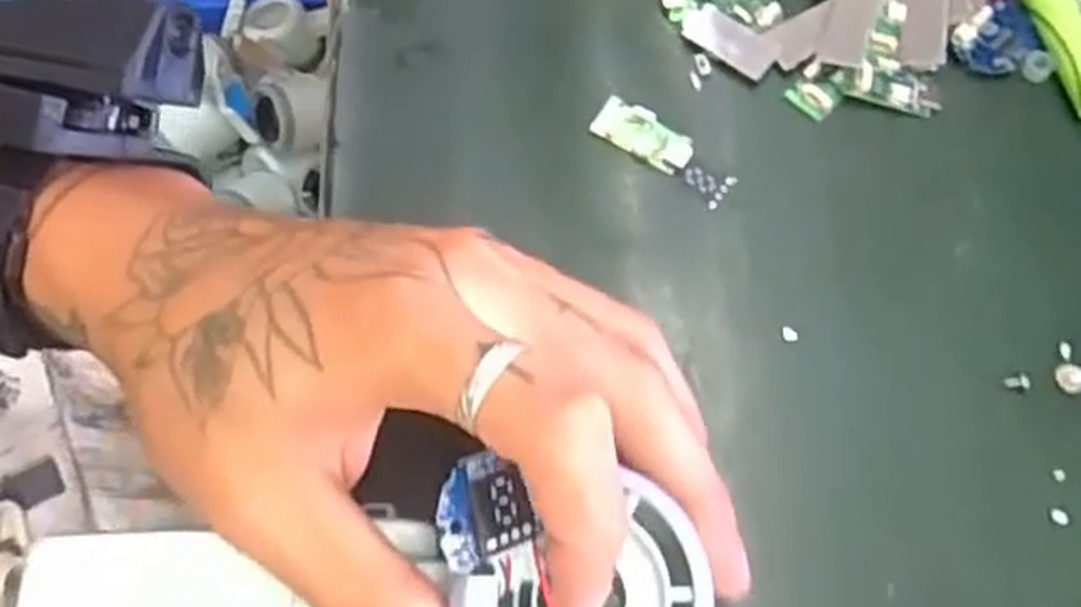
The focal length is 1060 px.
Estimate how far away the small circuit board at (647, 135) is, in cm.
33.4
